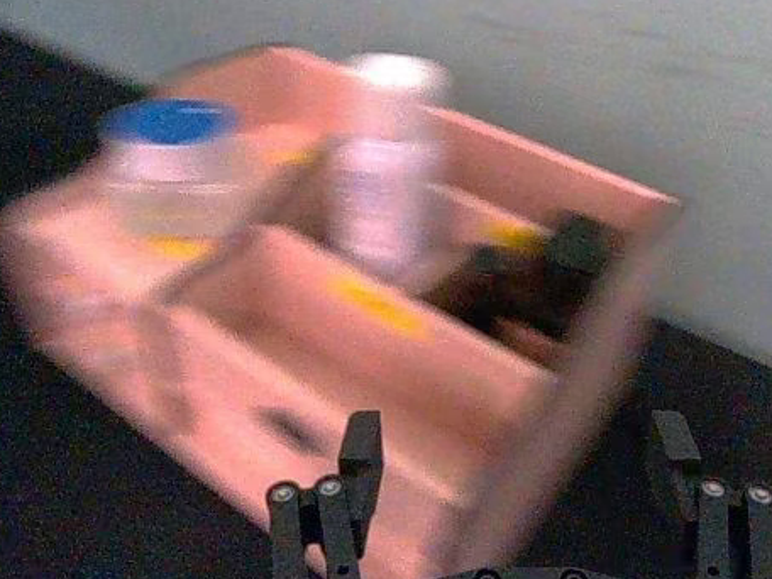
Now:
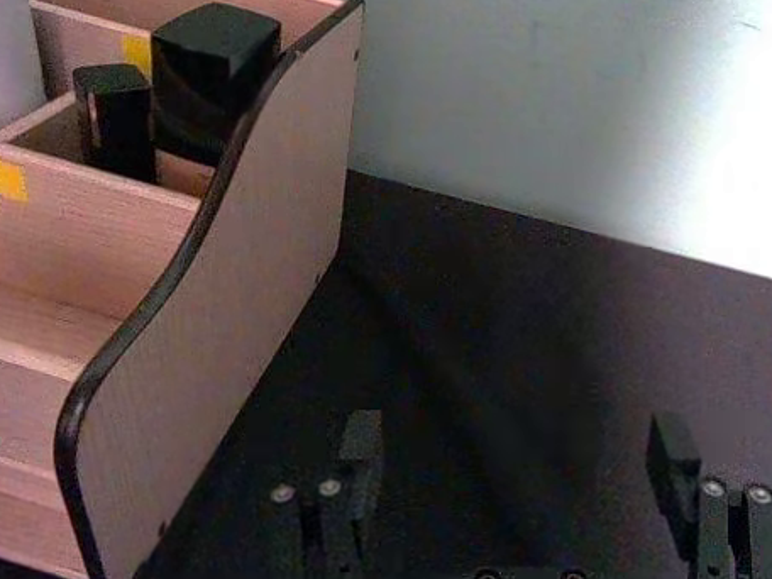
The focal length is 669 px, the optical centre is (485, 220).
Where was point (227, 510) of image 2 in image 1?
out of view
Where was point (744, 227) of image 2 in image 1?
out of view
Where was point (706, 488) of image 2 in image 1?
on the gripper
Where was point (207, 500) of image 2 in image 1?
out of view
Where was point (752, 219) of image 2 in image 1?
out of view
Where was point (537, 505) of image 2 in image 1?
out of view
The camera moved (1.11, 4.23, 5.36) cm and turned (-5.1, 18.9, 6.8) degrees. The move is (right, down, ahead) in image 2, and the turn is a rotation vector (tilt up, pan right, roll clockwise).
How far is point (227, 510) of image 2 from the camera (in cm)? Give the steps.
In image 1: out of view, so can't triangulate
Depth by eye ~ 23.4 cm
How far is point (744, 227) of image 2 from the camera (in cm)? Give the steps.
In image 1: out of view, so can't triangulate
Depth by eye ~ 41.6 cm
